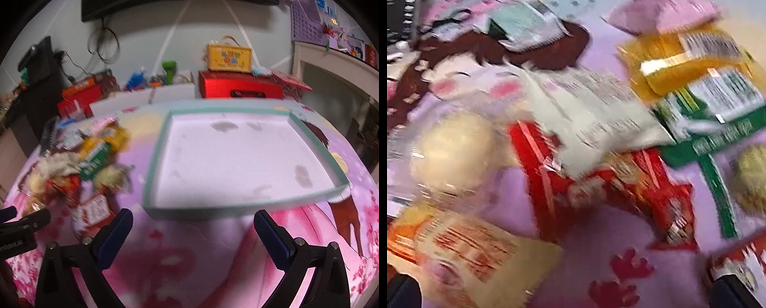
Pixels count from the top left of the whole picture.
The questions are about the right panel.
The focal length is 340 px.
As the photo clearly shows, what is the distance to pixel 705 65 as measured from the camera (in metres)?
0.22

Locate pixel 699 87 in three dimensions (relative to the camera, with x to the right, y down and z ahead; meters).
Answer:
(0.079, -0.044, 0.208)

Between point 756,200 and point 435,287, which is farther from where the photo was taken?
point 756,200

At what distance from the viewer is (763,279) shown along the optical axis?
141 millimetres

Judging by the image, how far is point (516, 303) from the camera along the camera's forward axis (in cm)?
14.3

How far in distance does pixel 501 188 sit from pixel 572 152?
0.07m

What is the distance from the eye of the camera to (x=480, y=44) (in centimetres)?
30.0

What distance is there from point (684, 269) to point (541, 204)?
8.4cm

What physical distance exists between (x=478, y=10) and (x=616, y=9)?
15.2 centimetres

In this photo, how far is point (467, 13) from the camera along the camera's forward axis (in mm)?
352

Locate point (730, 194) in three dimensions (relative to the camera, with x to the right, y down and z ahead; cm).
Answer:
(9.4, 2.3, 19.2)

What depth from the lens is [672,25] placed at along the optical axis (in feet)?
0.77

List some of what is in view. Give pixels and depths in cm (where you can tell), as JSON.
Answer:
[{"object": "phone", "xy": [389, 5], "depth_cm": 33.1}, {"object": "beige triangular packet", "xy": [474, 263], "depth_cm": 14.0}, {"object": "snack packets", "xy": [621, 152]}]

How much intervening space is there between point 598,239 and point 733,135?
0.333 feet

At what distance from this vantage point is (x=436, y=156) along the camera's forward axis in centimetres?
16.9

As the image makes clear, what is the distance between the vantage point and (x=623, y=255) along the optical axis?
17.7 cm

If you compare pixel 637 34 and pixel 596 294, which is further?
pixel 637 34

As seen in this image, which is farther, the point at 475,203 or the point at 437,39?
the point at 437,39
